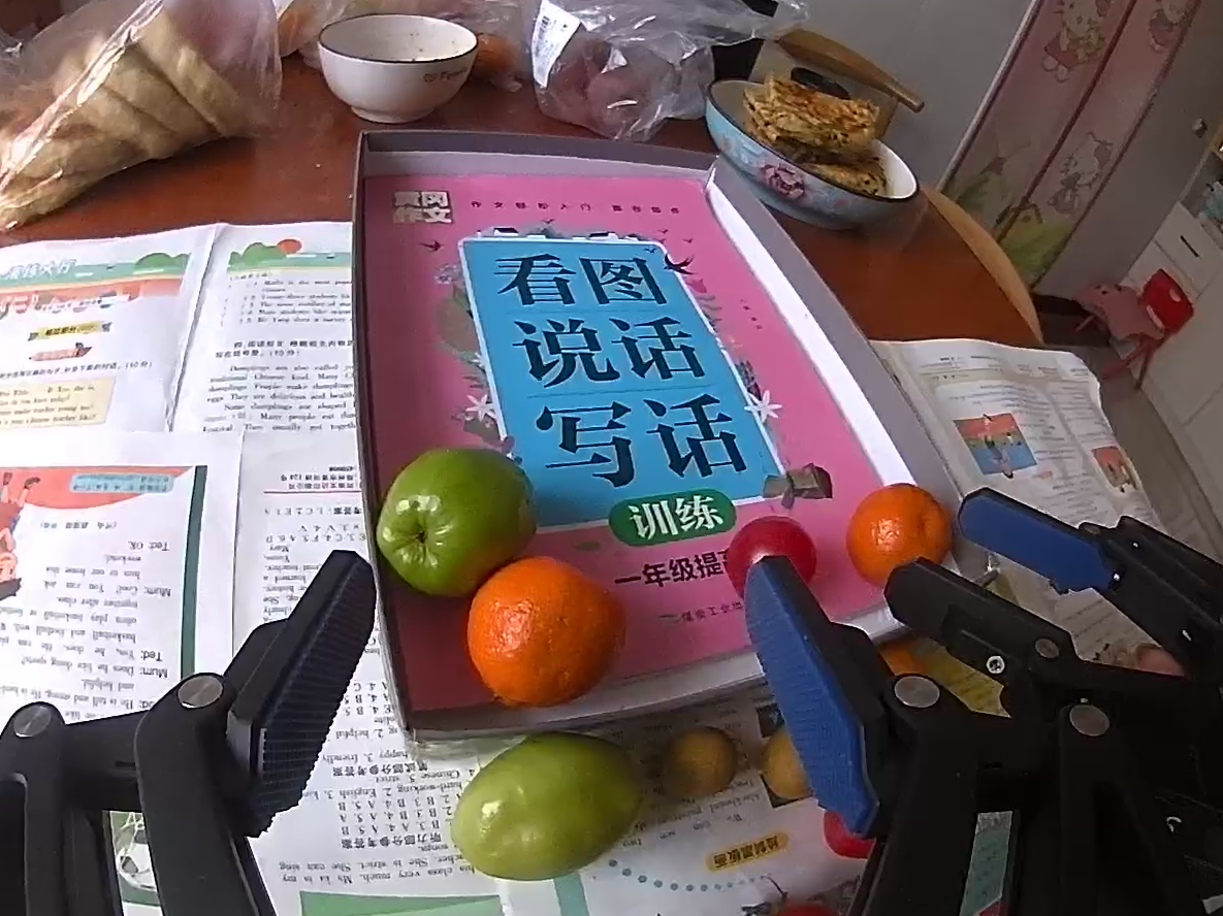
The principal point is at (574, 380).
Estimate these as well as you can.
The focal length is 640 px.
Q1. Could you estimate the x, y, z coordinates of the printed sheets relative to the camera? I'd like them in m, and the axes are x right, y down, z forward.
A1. -0.187, 0.045, 0.180

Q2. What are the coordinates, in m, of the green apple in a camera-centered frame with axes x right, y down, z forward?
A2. -0.029, 0.033, 0.163

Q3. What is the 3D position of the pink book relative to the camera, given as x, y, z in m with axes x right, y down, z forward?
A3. 0.019, 0.003, 0.262

